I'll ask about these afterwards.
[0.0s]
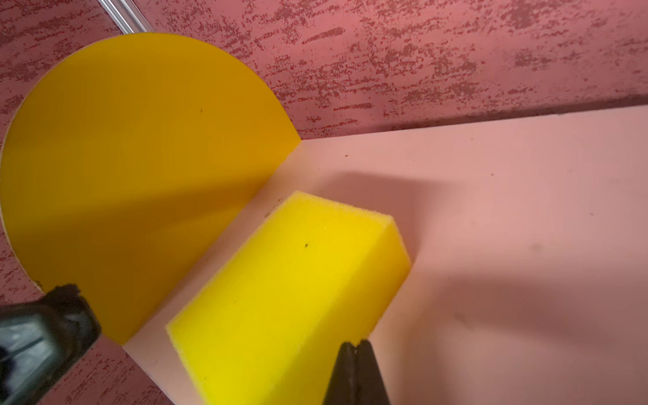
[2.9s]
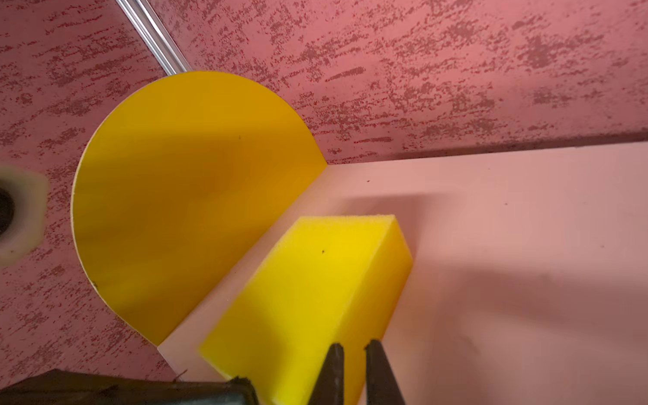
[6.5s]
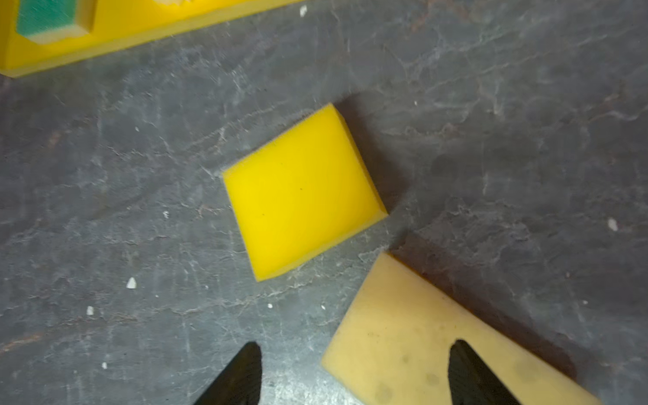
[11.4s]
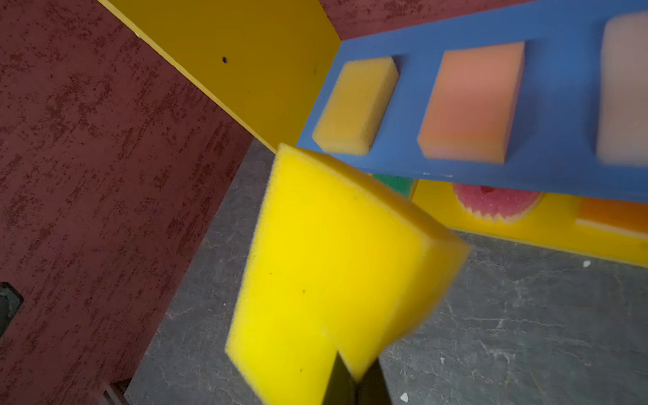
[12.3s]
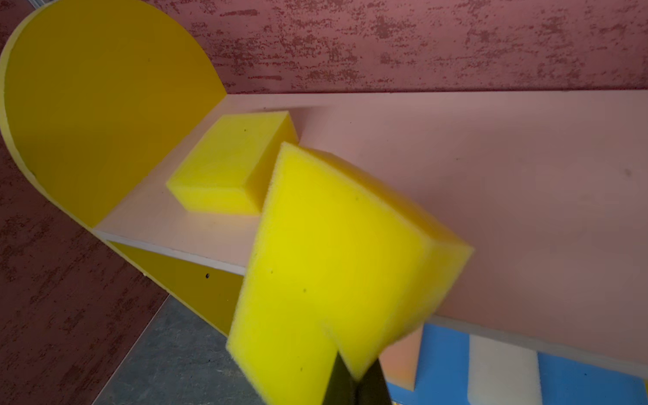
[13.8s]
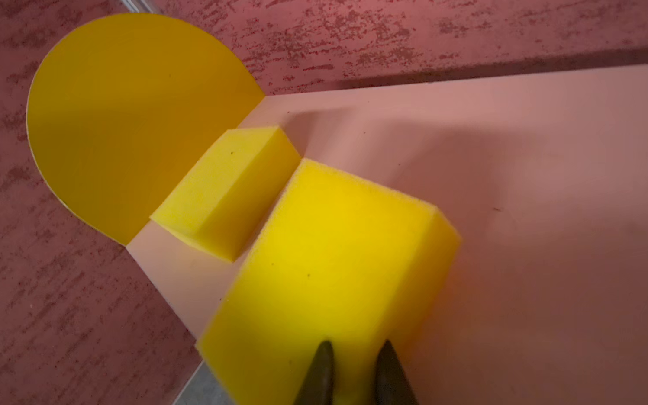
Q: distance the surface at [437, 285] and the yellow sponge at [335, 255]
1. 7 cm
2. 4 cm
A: 2
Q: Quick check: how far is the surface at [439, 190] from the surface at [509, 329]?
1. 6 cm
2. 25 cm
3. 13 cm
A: 1
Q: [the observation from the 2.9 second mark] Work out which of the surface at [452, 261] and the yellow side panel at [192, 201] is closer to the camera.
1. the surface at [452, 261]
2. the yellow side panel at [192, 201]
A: 1
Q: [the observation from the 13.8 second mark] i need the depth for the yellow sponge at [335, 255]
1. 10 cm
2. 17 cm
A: 1
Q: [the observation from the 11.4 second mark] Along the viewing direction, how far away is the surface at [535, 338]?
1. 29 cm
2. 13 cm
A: 1
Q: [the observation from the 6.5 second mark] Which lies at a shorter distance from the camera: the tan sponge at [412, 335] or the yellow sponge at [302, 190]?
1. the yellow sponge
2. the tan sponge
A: 2
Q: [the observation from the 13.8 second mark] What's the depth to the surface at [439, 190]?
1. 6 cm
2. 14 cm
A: 2
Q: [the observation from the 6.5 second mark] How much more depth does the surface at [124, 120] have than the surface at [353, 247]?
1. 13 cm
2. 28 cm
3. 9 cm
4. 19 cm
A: 3
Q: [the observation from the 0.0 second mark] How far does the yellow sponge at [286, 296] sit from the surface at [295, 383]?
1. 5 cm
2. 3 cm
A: 2
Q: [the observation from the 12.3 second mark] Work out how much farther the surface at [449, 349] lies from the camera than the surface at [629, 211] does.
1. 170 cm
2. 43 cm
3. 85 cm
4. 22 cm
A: 4
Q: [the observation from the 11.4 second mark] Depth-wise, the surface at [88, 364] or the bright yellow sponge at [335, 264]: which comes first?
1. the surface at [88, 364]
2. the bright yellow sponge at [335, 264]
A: 2
